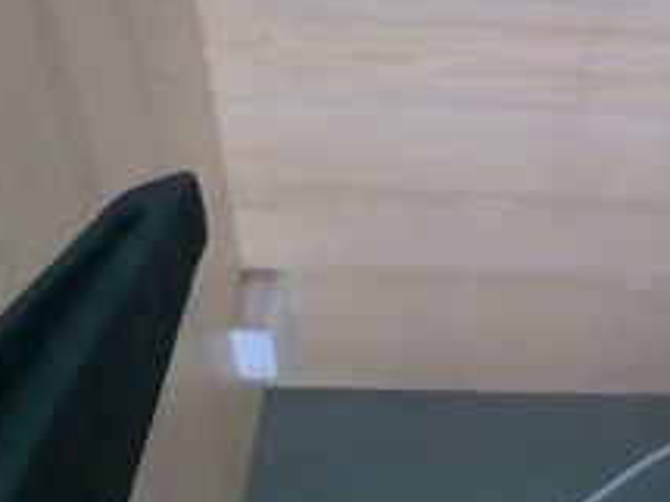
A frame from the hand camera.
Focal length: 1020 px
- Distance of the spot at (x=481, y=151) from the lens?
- About 94.5 cm.
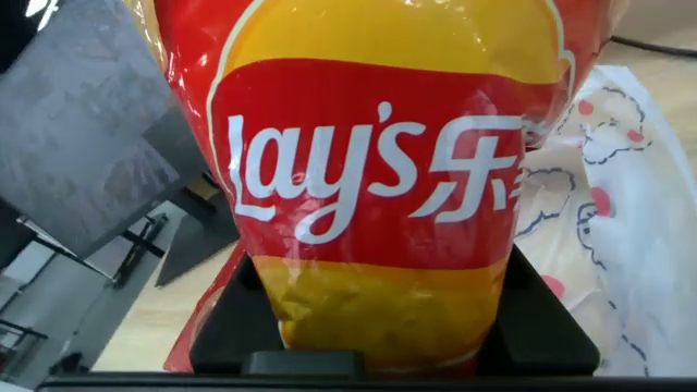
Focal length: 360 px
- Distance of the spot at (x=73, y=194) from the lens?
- About 60.7 cm.
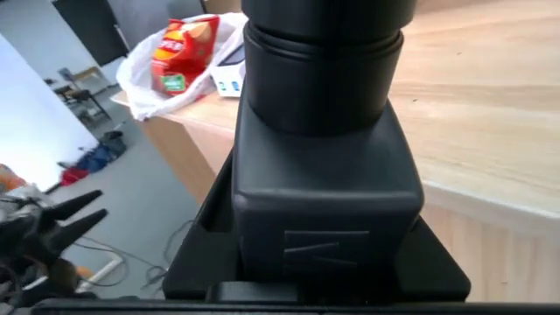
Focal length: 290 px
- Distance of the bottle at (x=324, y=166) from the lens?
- About 6.1 cm.
